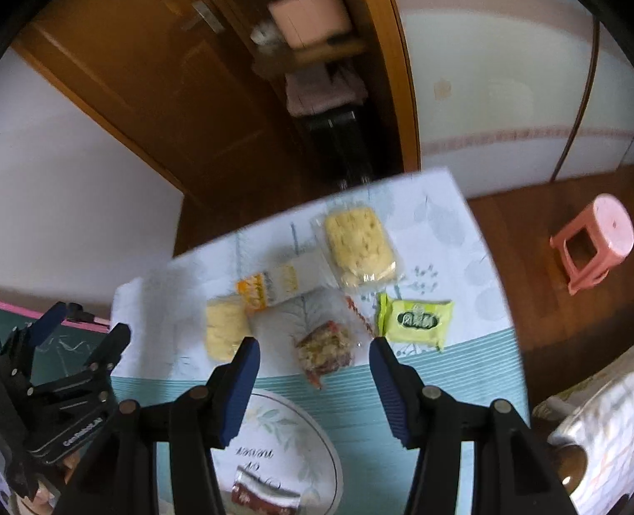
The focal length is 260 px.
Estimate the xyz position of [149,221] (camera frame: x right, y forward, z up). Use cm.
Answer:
(-91.4, 117.7, 21.6)

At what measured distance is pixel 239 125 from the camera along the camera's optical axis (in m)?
1.16

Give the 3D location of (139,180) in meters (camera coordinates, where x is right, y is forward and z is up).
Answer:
(-0.982, 1.122, 0.447)

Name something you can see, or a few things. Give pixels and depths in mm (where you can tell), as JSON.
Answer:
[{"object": "smaller yellow snack bag", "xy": [226, 330], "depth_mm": 255}, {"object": "pink stool", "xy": [592, 242]}, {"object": "dark red packet", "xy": [265, 496]}, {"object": "brown mixed-snack bag", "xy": [323, 349], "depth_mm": 217}, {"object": "orange-and-white packet", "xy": [271, 288], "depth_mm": 274}, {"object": "green packet", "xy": [415, 322], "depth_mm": 212}]

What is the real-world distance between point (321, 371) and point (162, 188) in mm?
1534

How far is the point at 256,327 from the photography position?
0.927 ft

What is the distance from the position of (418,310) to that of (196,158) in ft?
4.85

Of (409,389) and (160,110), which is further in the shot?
(160,110)

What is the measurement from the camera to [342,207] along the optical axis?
30.7 cm

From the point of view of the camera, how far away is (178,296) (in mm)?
350

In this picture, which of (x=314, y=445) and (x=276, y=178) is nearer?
(x=314, y=445)

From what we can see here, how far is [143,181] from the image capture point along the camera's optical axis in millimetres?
1156

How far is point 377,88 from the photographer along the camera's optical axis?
0.58 meters

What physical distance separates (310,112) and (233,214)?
73.6 cm

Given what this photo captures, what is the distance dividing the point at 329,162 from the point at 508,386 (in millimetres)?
964

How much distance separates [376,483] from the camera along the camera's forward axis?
170 millimetres

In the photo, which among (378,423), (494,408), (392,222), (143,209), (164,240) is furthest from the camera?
(164,240)

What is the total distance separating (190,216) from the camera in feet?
4.71
